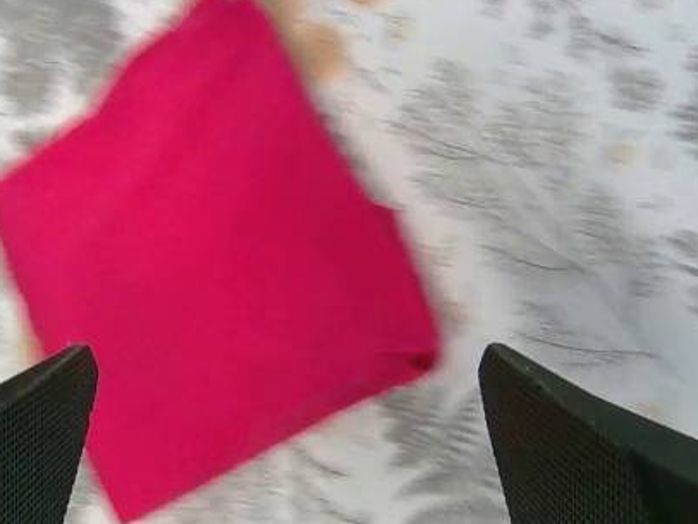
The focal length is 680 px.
<question>How far away does point (621, 236) sit from the point where this was shot?</question>
<answer>0.287 m.</answer>
<question>Which would the camera see as farther away: point (533, 122) or point (183, 141)?</question>
<answer>Point (183, 141).</answer>
<question>How far off is point (244, 222) from whoever took this picture?</question>
<answer>0.345 m.</answer>
<question>Length of the straight line joining point (533, 122) and point (676, 433)?</question>
<answer>0.225 m.</answer>
